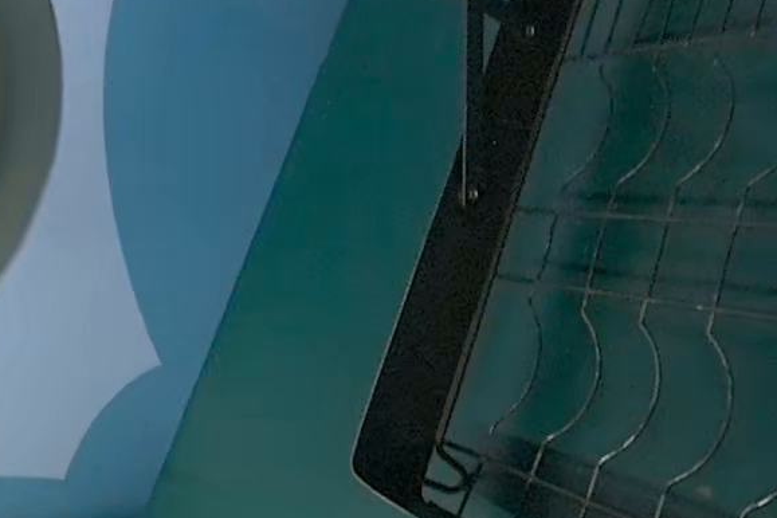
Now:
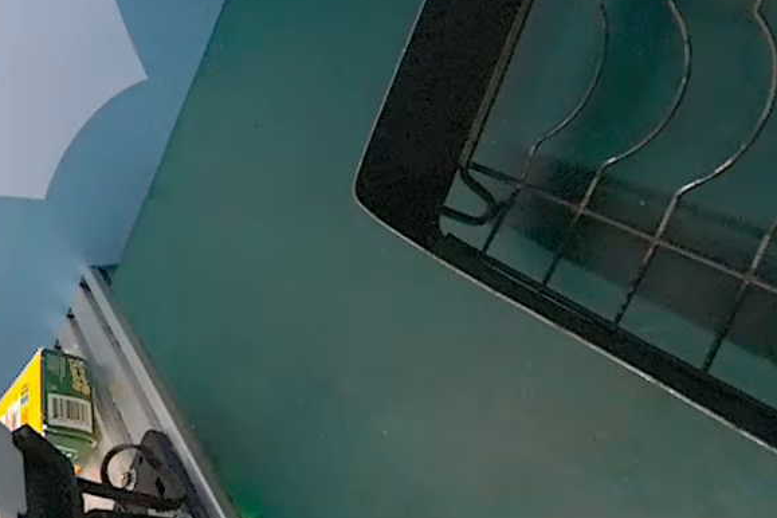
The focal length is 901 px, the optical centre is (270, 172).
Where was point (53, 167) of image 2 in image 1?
[73, 448]
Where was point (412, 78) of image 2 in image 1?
[390, 374]
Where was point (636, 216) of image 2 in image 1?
[572, 482]
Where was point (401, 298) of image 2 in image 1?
out of view
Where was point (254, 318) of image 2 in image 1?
out of view
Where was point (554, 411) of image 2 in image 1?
out of view
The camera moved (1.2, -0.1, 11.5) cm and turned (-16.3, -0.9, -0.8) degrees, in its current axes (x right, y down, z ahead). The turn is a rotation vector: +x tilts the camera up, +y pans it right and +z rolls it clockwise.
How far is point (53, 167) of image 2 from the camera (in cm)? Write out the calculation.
Same point in image 1: (73, 448)
Lens distortion: small, but non-square pixels can throw off triangulation
Depth ≈ 74.8 cm
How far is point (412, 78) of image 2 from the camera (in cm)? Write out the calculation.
Same point in image 1: (390, 374)
Lens distortion: small, but non-square pixels can throw off triangulation
Depth ≈ 37.5 cm
